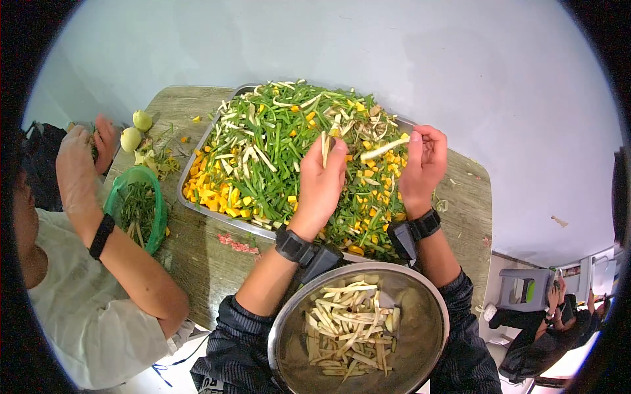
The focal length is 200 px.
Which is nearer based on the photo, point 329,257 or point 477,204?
point 329,257

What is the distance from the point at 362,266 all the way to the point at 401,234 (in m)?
0.083

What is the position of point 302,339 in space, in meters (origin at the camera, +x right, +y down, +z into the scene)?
(-0.034, 0.262, 0.310)

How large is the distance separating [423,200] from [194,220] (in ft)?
1.434

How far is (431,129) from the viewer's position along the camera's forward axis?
241 mm

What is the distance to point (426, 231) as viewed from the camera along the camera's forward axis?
0.967 ft

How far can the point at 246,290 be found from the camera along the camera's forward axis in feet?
0.852

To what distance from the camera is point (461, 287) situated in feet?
0.866

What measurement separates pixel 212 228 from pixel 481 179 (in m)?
0.693

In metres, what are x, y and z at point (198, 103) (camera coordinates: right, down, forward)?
(-0.370, -0.289, 0.478)

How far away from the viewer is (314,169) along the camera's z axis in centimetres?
26.4

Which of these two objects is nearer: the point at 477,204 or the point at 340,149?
the point at 340,149

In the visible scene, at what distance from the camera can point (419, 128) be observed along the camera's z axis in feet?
0.825

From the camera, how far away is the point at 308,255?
27.5cm

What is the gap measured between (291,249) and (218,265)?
0.625ft

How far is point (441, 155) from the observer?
243 mm

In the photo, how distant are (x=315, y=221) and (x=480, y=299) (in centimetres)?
46.1

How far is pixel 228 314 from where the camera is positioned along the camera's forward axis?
24.4 centimetres

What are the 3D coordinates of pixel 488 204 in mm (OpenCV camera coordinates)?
(465, 14, 414)

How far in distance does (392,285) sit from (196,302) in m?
0.389
